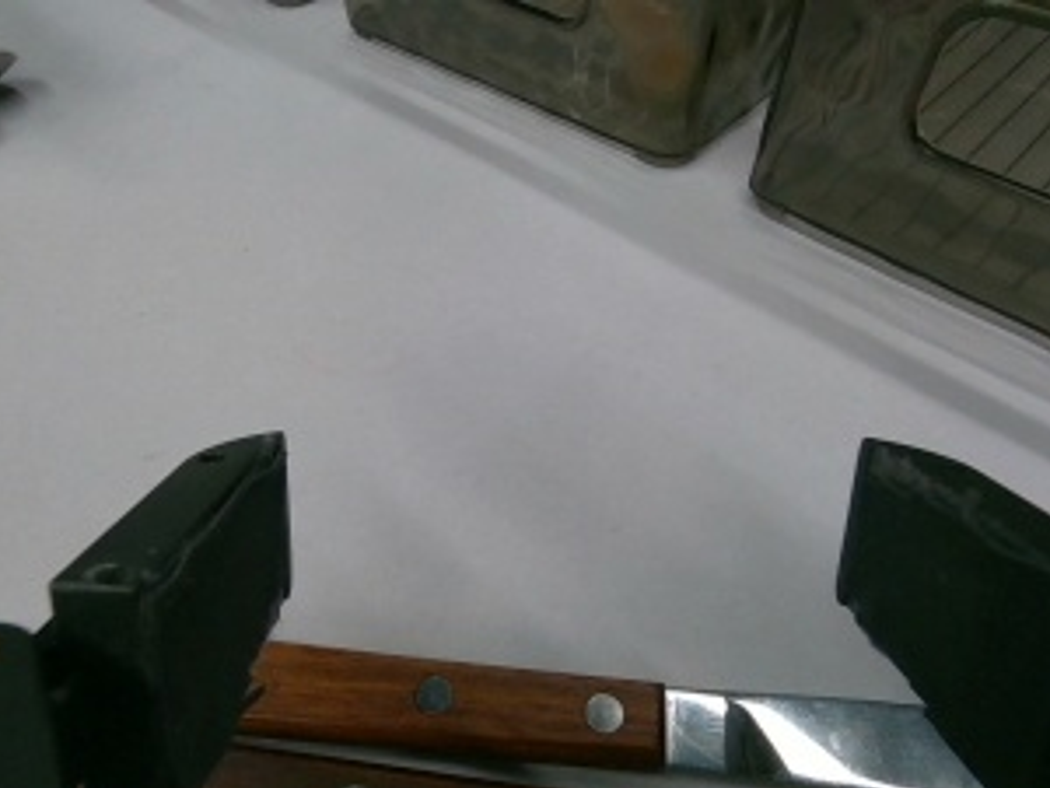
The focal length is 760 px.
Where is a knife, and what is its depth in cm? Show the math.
Location: (859, 747)
Edges: (617, 770), (626, 679)
Size in pixels = sqrt((626 - 617)^2 + (770 - 679)^2) = 91 px
Physical size ≈ 1.4 cm
Distance = focal length * physical size / size in pixels = 760 * 1.4 / 91 = 11.7 cm
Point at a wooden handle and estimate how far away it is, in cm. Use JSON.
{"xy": [344, 695], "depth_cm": 12.1}
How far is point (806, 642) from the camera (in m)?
0.13
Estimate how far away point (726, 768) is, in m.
0.12
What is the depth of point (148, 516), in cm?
7.3
